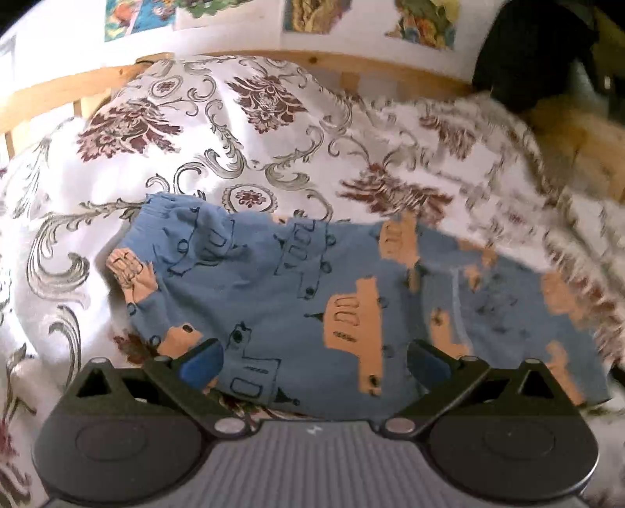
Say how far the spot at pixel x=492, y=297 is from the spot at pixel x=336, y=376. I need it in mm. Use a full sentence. The estimated distance from the spot at pixel x=336, y=376 to the spot at pixel x=492, y=297 is 162 mm.
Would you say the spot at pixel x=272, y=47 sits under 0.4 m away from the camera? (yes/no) No.
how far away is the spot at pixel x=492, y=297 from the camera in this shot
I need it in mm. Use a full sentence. The spot at pixel x=492, y=297 is at a depth of 224 mm.
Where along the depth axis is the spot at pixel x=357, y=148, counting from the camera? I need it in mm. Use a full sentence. From the viewpoint of this photo, the spot at pixel x=357, y=148 is 454 mm away.
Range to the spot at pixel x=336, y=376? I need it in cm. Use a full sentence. The distance between the lens and the spot at pixel x=336, y=376 is 16.4 cm.
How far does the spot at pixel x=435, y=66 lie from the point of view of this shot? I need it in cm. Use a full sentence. Relative to the camera, the spot at pixel x=435, y=66 sits at a depth of 68.6 cm.
